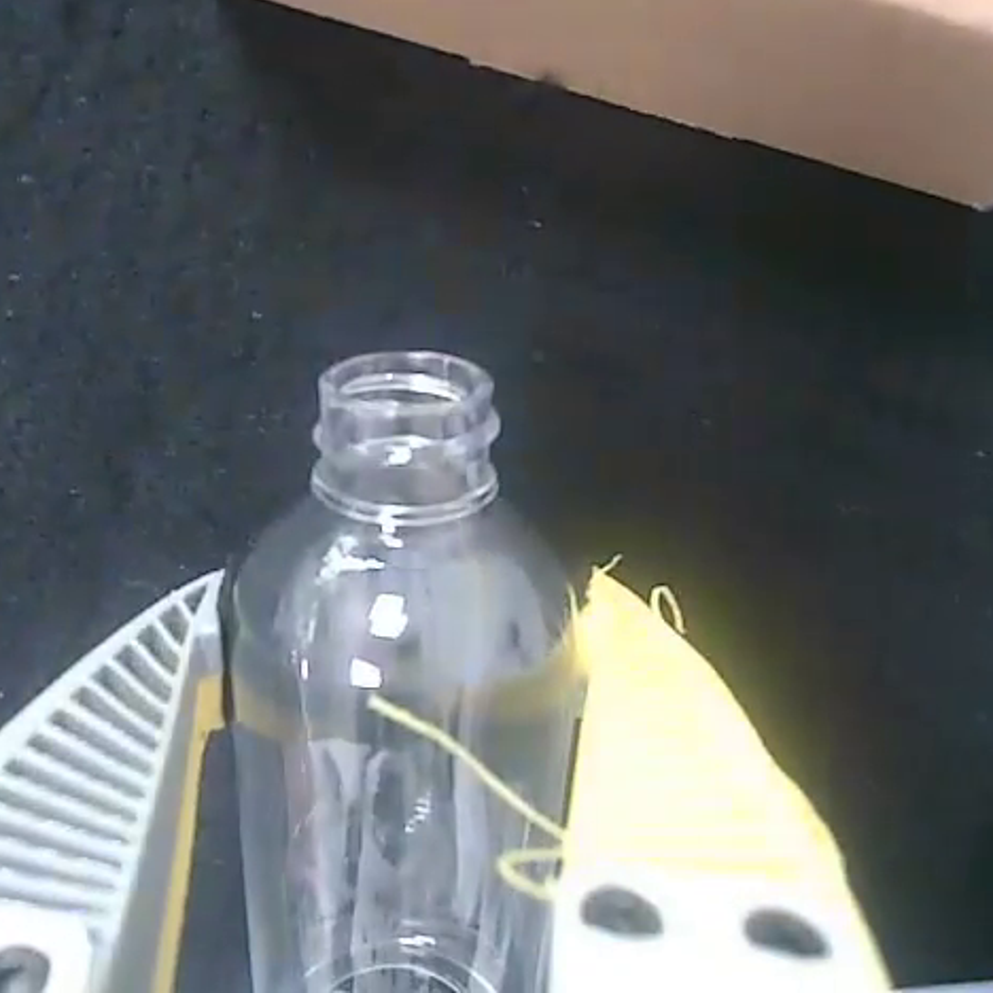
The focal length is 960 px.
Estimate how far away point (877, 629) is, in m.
0.185
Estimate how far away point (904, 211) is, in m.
0.188
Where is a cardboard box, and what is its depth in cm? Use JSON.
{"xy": [928, 117], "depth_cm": 16.4}
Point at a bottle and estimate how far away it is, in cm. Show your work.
Location: (404, 588)
Edge pixels: (230, 672), (578, 672)
Span in pixels = 578 − 230 = 348 px
True span ≈ 4.1 cm
Distance from the camera = focal length × true span / span in pixels = 960 × 4.1 / 348 = 11.3 cm
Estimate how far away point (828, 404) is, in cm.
18.6
